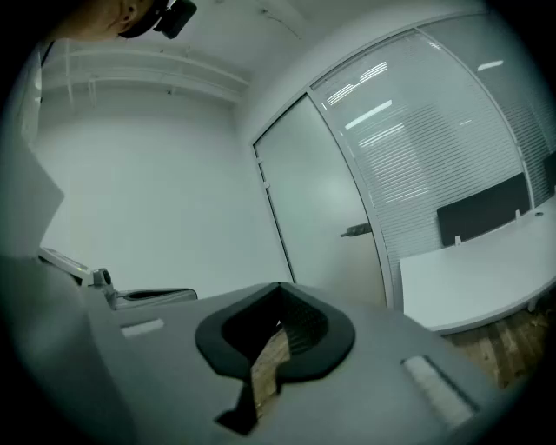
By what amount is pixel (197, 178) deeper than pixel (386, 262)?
50.9 cm.

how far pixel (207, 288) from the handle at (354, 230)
131.1 cm.

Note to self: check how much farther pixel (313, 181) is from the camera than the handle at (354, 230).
19.1 cm.

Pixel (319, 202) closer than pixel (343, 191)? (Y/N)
N.

